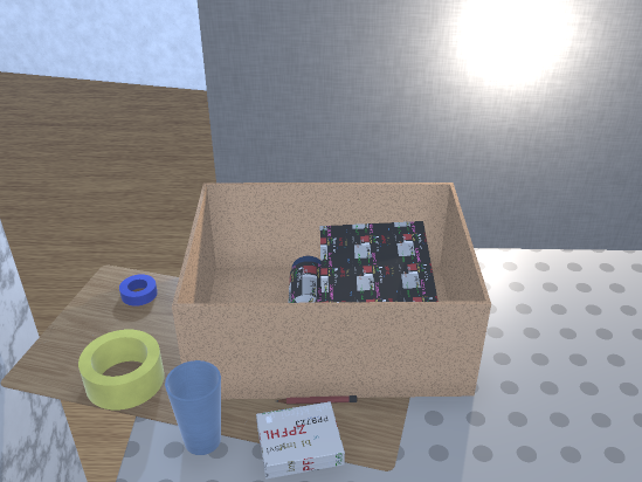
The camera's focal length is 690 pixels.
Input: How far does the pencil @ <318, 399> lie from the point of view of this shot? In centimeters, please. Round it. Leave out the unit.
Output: 94
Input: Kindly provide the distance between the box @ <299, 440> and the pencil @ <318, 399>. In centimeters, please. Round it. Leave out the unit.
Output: 9
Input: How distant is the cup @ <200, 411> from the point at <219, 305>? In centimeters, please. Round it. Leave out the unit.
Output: 13
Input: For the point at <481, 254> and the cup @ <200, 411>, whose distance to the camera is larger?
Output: point at <481, 254>
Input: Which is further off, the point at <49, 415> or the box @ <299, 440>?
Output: point at <49, 415>
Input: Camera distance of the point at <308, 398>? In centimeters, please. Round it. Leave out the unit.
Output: 94
